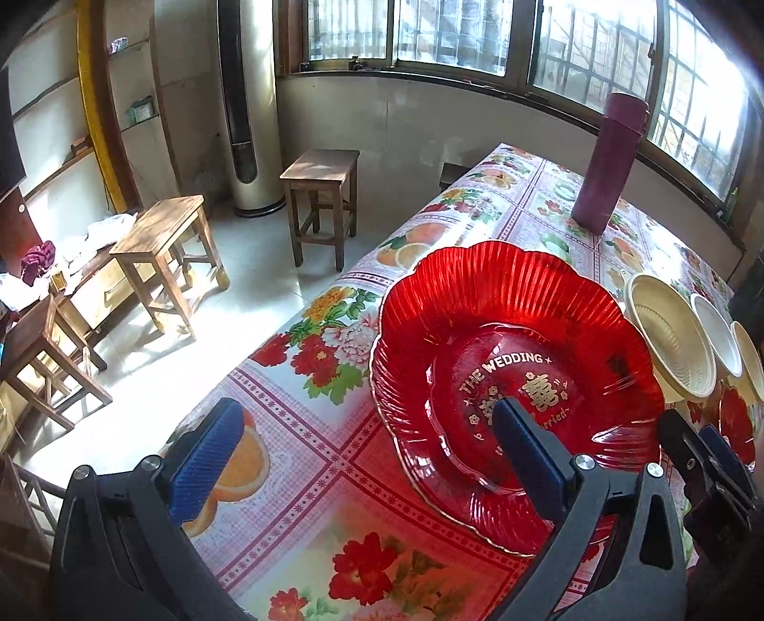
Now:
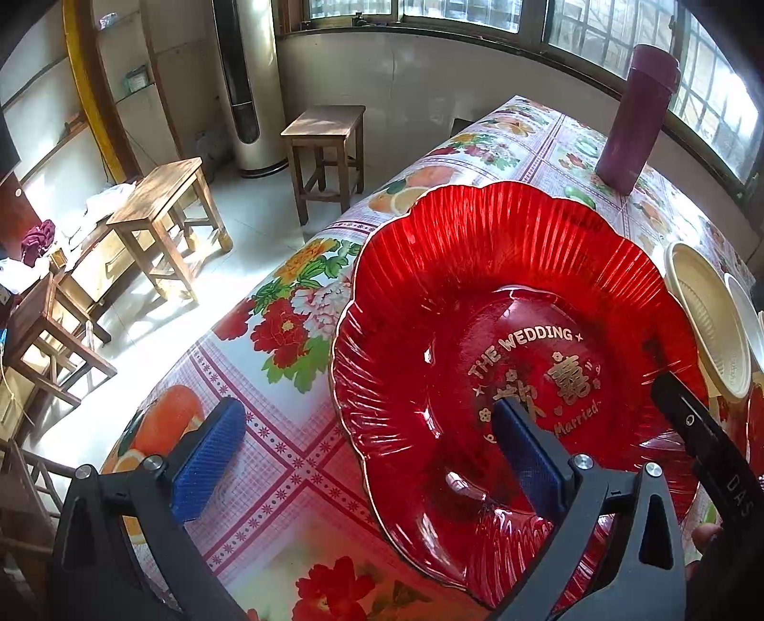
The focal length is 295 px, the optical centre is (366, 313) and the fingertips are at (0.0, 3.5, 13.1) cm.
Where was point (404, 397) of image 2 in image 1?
[416, 406]
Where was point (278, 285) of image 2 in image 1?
[308, 324]
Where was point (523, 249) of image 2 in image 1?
[501, 295]
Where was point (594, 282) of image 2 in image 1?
[562, 315]
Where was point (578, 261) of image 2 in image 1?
[547, 300]
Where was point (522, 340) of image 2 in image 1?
[501, 364]
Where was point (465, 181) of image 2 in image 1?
[454, 238]
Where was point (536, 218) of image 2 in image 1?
[510, 270]
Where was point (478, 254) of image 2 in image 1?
[465, 299]
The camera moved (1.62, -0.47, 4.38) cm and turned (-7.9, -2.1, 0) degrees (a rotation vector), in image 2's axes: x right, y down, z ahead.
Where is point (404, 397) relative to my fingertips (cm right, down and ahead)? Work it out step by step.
Same point in image 1: (416, 406)
Lens distortion: too large to triangulate
Depth by eye ≈ 11.1 cm
Right of the camera ≈ 1.5 cm
Down from the camera ≈ 3.3 cm
From the fingertips = (right, down, depth) − fingertips = (1.5, 3.3, 11.1) − (0.0, 3.5, 13.1) = (1.5, -0.2, -2.0) cm
Is that point where the fingertips would close? yes
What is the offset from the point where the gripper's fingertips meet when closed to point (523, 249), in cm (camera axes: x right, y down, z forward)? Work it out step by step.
Same point in image 1: (501, 295)
Lens distortion: too large to triangulate
Depth by eye ≈ 14.3 cm
Right of the camera ≈ 8.6 cm
Down from the camera ≈ -3.5 cm
From the fingertips = (right, down, depth) − fingertips = (8.6, -3.5, 14.3) − (0.0, 3.5, 13.1) = (8.6, -7.0, 1.2) cm
Is that point where the fingertips would close? no
